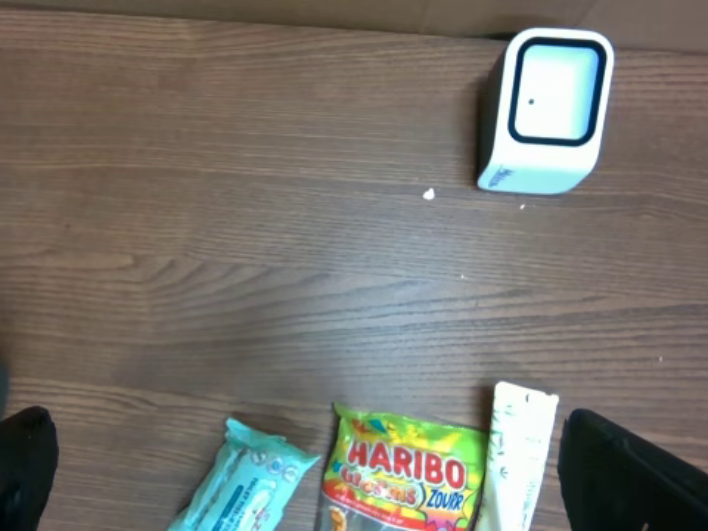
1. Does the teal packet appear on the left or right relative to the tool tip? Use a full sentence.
Relative to the gripper, the teal packet is on the left.
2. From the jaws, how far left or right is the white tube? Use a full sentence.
The left/right gap between the gripper fingers and the white tube measures 18.7 cm to the right.
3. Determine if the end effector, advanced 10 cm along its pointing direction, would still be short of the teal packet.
yes
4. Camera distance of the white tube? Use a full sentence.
In camera coordinates, the white tube has a depth of 40.0 cm.
